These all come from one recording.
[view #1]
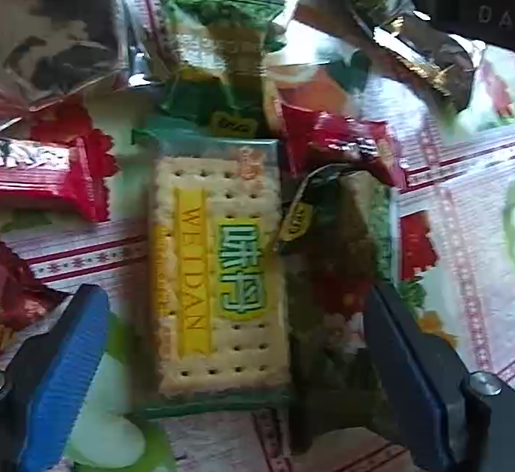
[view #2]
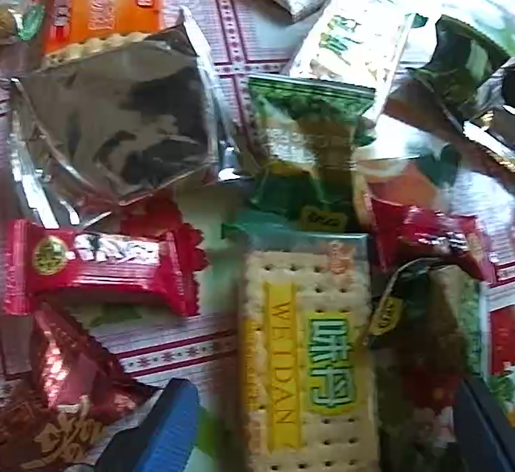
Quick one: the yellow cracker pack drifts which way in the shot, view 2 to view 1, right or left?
left
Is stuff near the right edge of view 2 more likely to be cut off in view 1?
no
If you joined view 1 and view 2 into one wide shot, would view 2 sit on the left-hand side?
yes
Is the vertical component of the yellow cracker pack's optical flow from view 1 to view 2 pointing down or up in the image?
down
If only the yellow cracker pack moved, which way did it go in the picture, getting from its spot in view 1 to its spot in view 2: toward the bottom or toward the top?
toward the bottom
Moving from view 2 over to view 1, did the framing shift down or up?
down
